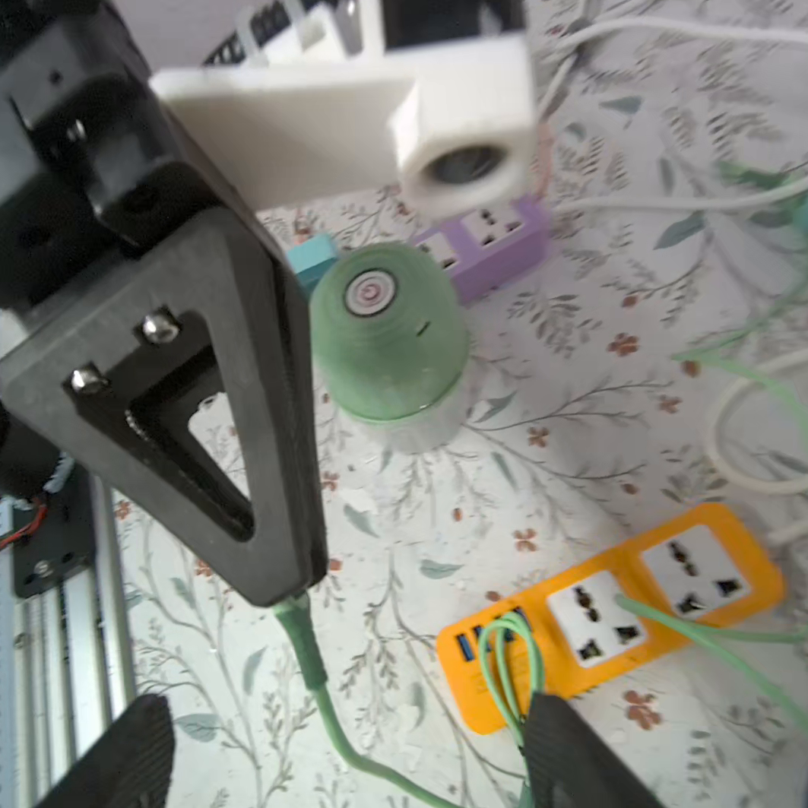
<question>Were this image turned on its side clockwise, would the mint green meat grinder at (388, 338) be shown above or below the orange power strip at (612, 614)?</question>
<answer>Above</answer>
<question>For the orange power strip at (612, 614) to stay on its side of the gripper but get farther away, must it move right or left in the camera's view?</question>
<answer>Right</answer>
